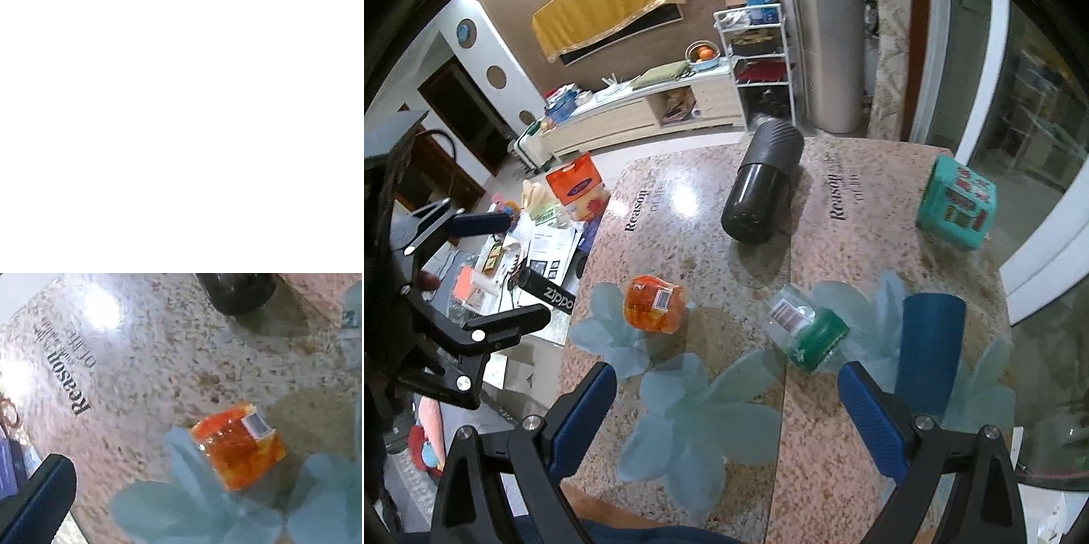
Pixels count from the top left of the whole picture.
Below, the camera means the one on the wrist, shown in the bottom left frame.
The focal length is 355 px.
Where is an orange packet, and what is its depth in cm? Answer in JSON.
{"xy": [243, 448], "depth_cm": 25.5}
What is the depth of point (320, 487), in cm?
29.3
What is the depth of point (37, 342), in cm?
38.0
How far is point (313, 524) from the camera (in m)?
0.282
